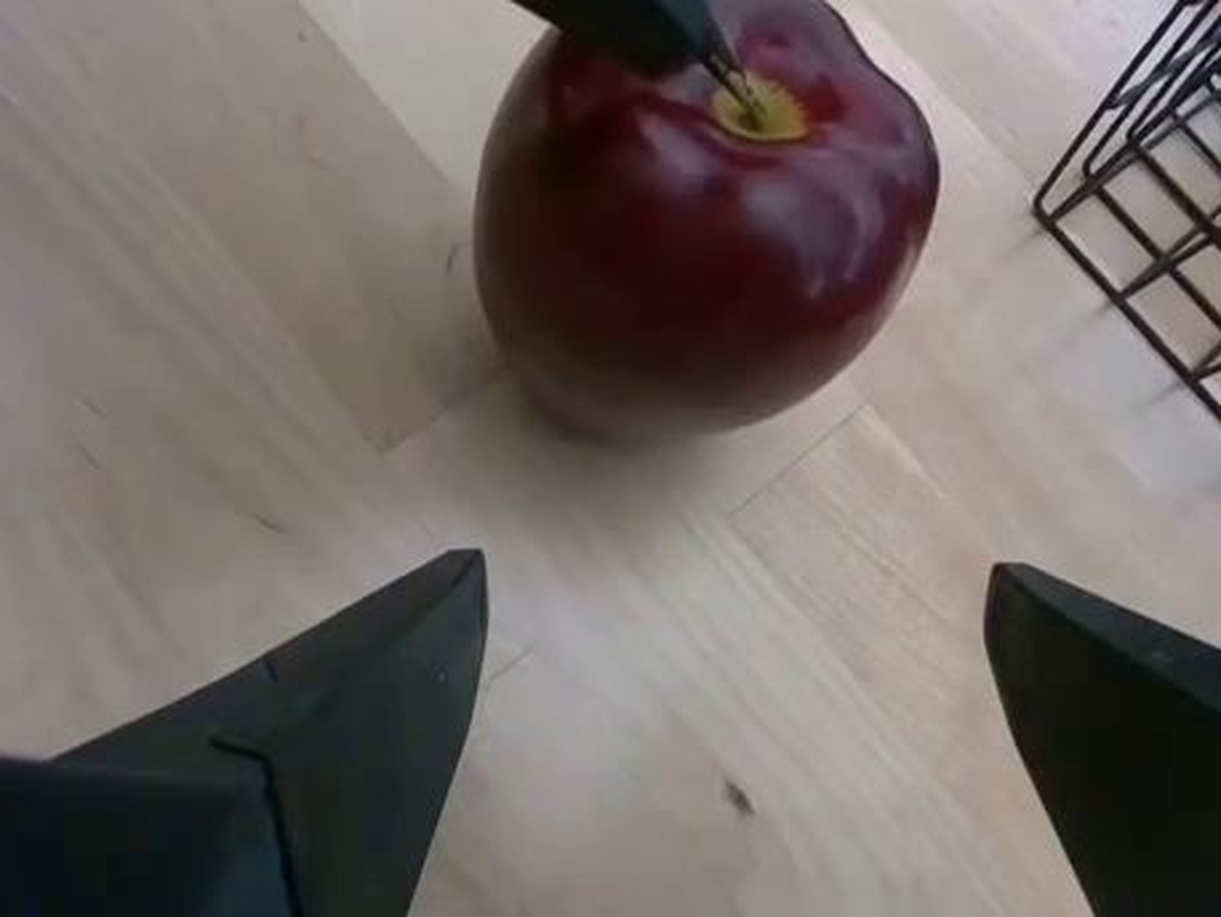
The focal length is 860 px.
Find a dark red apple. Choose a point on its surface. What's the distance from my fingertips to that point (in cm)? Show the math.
Where the fingertips would meet: at (749, 589), depth ≈ 10.9 cm
Dark red apple: at (702, 201), depth ≈ 11.1 cm
Ahead = object depth - fingertip depth = 11.1 - 10.9 = 0.2 cm
Right of the fingertips ≈ -0.6 cm
Down from the fingertips ≈ -5.0 cm
Total distance = √(ahead² + right² + down²) = √(0.2² + (-0.6)² + (-5.0)²) = 5.0 cm
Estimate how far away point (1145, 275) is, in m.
0.237
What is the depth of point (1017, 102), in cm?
25.5
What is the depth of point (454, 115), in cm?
19.8
